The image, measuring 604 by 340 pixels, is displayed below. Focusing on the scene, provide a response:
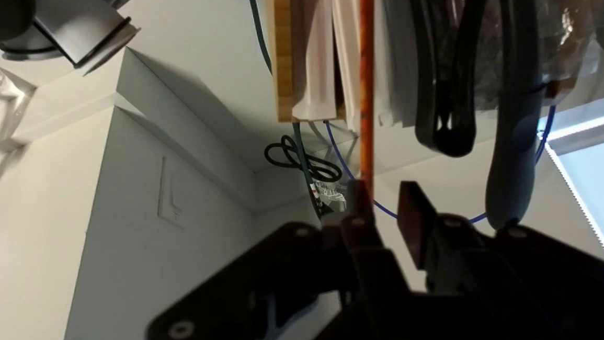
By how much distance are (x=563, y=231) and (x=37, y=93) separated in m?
0.907

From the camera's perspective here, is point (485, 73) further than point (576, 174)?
No

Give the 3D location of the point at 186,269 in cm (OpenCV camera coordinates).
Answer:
(-17.9, 15.6, 60.6)

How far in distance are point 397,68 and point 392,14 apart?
2.6 cm

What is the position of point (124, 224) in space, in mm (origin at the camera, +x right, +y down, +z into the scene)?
(-237, 72, 520)

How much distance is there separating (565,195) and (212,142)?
0.660 meters

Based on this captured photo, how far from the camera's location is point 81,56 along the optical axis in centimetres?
23.6

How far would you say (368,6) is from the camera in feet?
0.550

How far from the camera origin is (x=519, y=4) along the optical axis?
0.169 meters

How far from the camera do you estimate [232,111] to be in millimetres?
744

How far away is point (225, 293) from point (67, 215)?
48.9cm

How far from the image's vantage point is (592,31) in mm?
189

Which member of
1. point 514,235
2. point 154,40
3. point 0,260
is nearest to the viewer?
point 514,235

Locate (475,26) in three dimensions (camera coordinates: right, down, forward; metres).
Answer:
(0.081, -0.067, 0.177)

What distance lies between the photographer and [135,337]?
1.562 ft

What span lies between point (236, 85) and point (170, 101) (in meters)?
0.118

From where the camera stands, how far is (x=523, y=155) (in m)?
0.204

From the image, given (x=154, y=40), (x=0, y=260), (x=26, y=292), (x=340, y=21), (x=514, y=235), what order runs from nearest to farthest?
(x=514, y=235), (x=340, y=21), (x=26, y=292), (x=0, y=260), (x=154, y=40)

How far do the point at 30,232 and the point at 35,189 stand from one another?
2.88 inches

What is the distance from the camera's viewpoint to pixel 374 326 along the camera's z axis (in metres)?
0.074

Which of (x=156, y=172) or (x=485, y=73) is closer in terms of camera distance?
(x=485, y=73)

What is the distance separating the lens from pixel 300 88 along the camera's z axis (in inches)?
7.44
